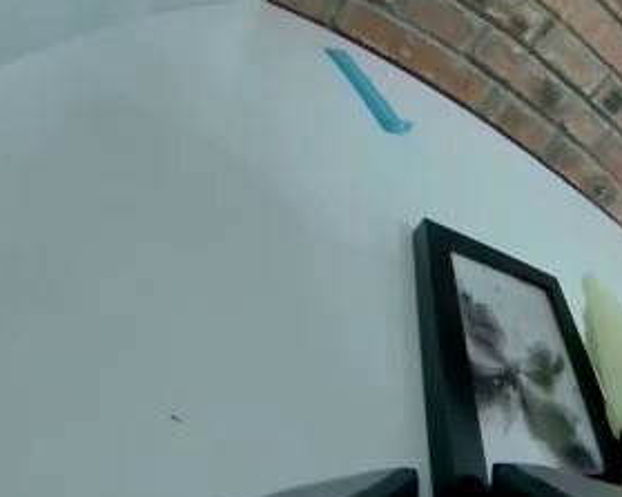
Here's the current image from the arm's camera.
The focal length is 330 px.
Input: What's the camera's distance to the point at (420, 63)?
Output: 44.1cm
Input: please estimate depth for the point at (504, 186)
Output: 30.1cm
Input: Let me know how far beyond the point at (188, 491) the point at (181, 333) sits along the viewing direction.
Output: 3.3cm
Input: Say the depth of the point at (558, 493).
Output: 4.6cm
